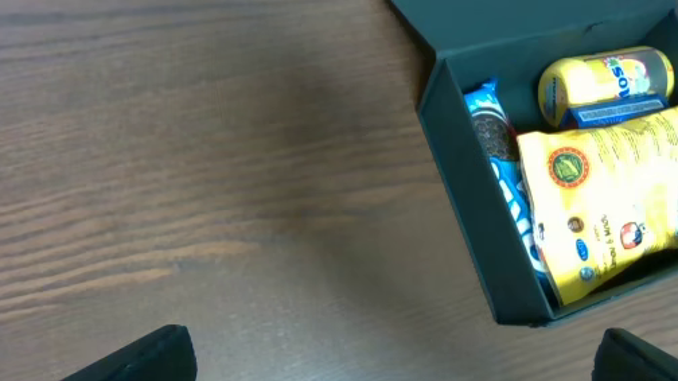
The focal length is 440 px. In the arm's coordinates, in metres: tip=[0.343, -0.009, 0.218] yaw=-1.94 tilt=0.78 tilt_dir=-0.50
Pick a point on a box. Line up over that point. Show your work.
Box: at (505, 11)
Where the gripper would land: (348, 339)
Offset right in the image ≈ 0.105 m
Offset up in the image ≈ 0.236 m
Image right, in the arm's axes = (cos(yaw), sin(yaw)) = (cos(-1.94), sin(-1.94)) = (-0.361, -0.933)
Image up, in the arm's axes = (-sin(yaw), cos(yaw)) = (0.933, -0.361)
Move = offset right × image right + offset up × image up = 0.105 × (-0.361, -0.933) + 0.236 × (0.933, -0.361) = (0.182, -0.183) m
New position = tip + move = (0.343, -0.009) + (0.182, -0.183) = (0.525, -0.192) m
Length of the move = √(0.182² + (-0.183)²) = 0.258 m
Already lined up (within 0.02 m)? 0.258 ≥ 0.02, so no
